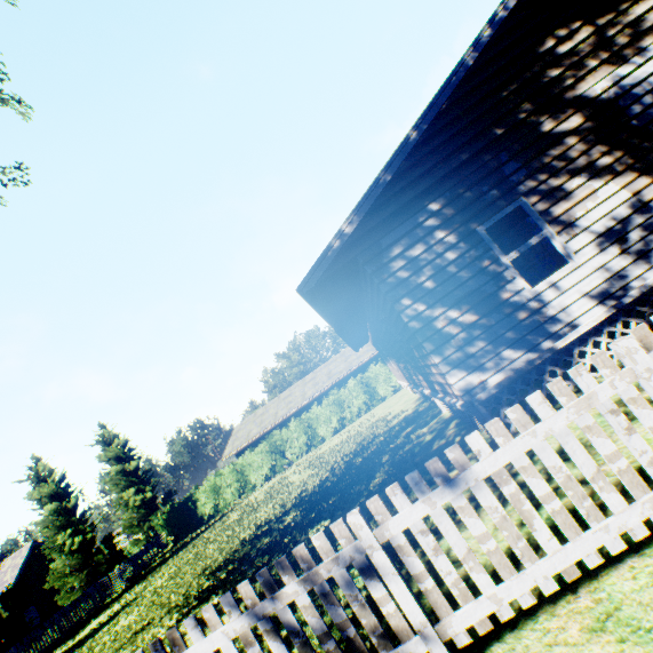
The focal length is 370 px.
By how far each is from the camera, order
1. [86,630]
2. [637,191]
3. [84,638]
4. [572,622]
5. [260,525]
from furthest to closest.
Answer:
[86,630] > [84,638] > [260,525] > [637,191] > [572,622]

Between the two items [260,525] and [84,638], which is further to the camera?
[84,638]

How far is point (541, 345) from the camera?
6598mm

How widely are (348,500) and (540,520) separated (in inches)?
285

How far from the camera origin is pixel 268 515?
14.1 meters

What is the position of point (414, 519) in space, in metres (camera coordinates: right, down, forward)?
(0.69, 1.52, 2.87)

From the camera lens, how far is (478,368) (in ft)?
21.9

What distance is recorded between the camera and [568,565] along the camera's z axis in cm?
273

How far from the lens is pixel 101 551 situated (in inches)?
946

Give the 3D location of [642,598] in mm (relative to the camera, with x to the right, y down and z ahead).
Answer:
(2142, 1850, 2496)

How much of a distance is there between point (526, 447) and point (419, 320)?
424 centimetres

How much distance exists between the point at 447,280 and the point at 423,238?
0.94 metres

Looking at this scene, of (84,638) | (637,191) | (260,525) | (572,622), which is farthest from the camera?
(84,638)

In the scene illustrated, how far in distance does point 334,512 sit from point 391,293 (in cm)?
574

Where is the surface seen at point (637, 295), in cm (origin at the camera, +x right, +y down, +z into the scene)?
(534, -52, 640)

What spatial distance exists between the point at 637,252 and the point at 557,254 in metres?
11.0

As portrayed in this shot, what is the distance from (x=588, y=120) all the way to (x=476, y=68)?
2.34 m

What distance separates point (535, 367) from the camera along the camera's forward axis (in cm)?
663

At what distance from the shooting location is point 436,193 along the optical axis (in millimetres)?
7190

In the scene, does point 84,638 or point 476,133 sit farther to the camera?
point 84,638

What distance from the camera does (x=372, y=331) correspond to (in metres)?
17.1

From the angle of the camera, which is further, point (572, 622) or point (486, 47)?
point (486, 47)

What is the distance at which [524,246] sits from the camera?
270 inches
